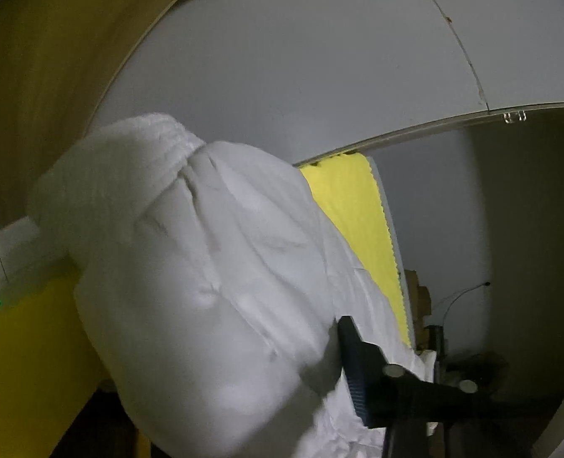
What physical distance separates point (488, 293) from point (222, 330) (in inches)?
87.48

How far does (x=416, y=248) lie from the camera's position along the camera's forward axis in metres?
1.764

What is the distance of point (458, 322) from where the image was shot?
169.6cm

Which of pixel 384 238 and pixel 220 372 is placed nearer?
pixel 220 372

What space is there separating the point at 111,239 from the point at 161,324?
3.2 centimetres

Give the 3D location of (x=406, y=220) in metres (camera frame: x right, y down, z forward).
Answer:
(0.913, -0.077, 1.749)

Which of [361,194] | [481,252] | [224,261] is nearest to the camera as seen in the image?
[224,261]

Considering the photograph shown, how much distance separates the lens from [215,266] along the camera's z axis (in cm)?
7.7

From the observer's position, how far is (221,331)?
0.211 ft

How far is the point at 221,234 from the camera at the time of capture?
0.273 ft

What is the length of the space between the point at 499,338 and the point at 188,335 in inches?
99.69

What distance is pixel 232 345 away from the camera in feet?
0.211

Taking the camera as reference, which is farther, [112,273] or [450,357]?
[450,357]

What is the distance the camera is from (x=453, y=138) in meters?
1.393

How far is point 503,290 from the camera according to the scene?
4.666 feet

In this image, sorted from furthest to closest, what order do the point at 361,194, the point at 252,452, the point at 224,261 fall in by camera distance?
the point at 361,194 → the point at 224,261 → the point at 252,452

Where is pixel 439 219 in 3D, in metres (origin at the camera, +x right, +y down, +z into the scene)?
(1.126, -0.086, 1.614)

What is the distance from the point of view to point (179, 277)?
0.213 feet

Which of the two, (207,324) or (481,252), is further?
(481,252)

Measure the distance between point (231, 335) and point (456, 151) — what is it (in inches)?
74.09

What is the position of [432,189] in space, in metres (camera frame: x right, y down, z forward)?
(1.047, -0.296, 1.586)

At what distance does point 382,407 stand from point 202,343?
0.053m

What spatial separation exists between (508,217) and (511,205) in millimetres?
87
